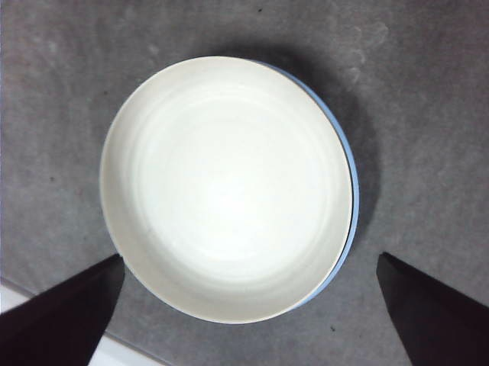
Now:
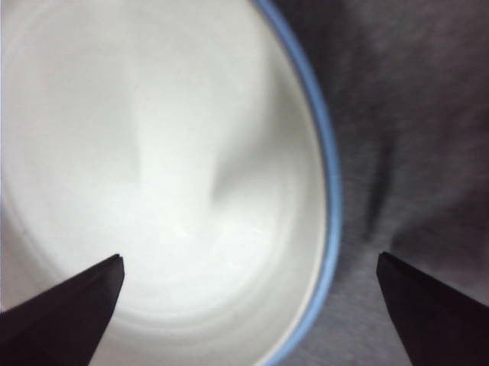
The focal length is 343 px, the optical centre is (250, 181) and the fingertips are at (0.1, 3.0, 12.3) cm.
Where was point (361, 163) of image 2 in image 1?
[368, 182]
